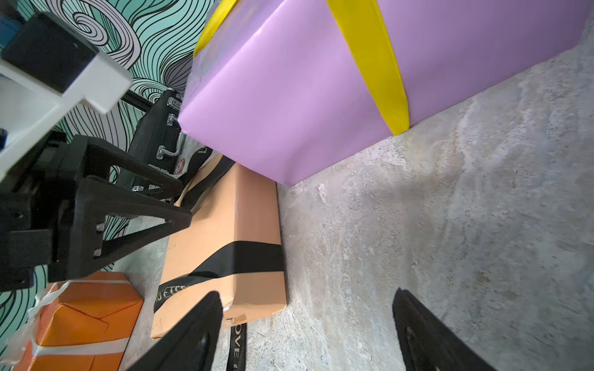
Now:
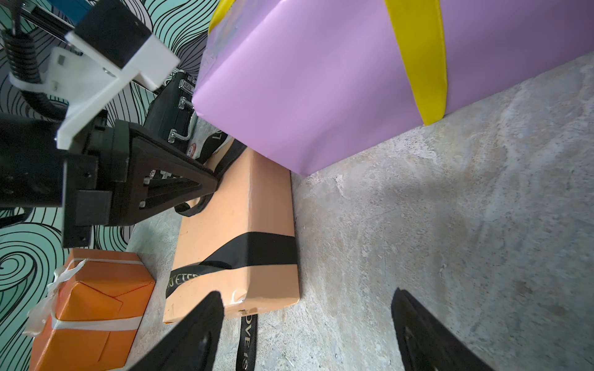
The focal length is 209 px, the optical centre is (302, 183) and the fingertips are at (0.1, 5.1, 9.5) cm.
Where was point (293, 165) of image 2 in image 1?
[278, 176]
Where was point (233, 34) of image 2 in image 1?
[216, 59]
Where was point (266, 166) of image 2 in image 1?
[251, 178]
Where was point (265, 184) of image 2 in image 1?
[251, 195]
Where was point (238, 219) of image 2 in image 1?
[225, 230]
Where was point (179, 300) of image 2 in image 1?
[168, 313]
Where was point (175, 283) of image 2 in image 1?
[163, 296]
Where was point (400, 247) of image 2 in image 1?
[377, 248]
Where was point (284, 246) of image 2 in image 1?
[270, 253]
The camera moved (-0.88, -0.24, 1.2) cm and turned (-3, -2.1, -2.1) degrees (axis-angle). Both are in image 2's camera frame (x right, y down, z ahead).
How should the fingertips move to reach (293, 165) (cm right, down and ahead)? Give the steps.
Same point in image 1: (278, 176)
Lens distortion: small
Corrected for the turn = (278, 176) rotated by (3, 2.1, 2.1) degrees = (286, 164)
Shift in x = 286 - 293 = -7 px, too small to triangulate
Depth by eye ≈ 20.8 cm
Right of the camera = (x - centre x) · depth / focal length = (293 - 302) · 20.8 / 209 = -0.9 cm
Down from the camera = (y - centre y) · depth / focal length = (165 - 183) · 20.8 / 209 = -1.8 cm
From the fingertips = (right, down, depth) - fingertips = (-0.9, -1.8, 20.8) - (0.1, 5.1, 9.5) = (-1.0, -6.9, 11.3) cm
Between the fingers? no
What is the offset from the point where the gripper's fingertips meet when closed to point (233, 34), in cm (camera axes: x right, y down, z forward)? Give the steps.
Same point in image 1: (216, 59)
Lens distortion: small, but non-square pixels can throw off triangulation
Depth by eye ≈ 13.0 cm
Right of the camera ≈ -4.3 cm
Down from the camera ≈ -8.7 cm
From the fingertips = (right, down, depth) - fingertips = (-4.3, -8.7, 13.0) - (0.1, 5.1, 9.5) = (-4.4, -13.8, 3.5) cm
Between the fingers? no
